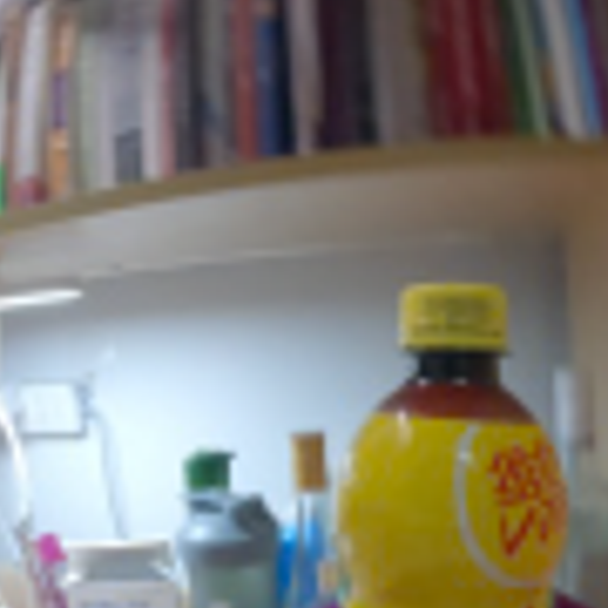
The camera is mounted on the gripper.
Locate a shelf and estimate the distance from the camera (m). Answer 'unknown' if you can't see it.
(233, 212), 0.47 metres
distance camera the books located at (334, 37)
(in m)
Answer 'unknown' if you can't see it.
0.42
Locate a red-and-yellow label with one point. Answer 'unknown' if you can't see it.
(462, 503)
